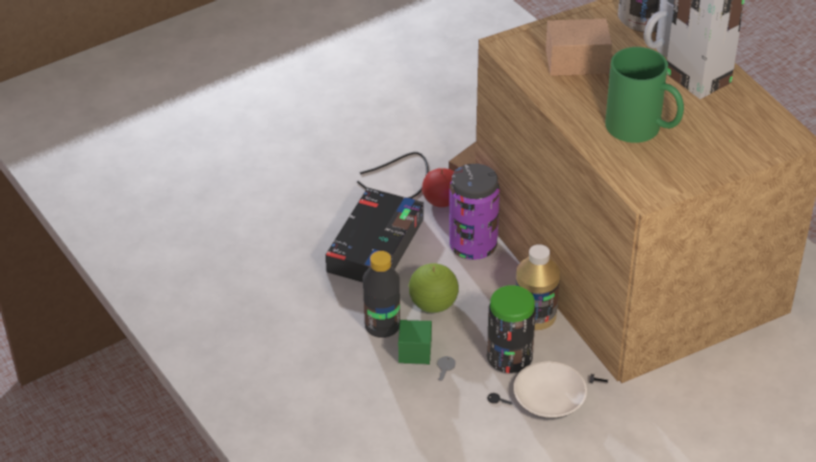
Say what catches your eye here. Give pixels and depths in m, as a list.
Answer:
- key [446,366]: 2.473 m
- bowl [549,389]: 2.437 m

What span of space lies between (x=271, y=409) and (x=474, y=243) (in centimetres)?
43.2

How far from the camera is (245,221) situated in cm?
271.1

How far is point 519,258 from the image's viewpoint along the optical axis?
2.63 meters

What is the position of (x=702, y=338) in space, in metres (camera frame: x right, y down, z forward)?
(0.440, 0.160, 2.477)

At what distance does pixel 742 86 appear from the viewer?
2.42 metres

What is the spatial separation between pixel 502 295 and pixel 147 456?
46.75 inches

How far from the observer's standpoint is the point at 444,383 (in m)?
2.45

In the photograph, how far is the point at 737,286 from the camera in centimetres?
243.4

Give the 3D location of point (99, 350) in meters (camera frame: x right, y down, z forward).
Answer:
(-0.658, 0.255, 3.539)

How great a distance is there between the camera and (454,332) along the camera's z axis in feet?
8.29

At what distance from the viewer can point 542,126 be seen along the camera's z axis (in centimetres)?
239.6

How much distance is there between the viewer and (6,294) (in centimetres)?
329.0

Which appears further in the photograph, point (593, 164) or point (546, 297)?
point (546, 297)

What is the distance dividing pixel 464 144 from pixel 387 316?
470 millimetres

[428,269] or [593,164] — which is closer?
[593,164]

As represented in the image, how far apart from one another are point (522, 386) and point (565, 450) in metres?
0.12
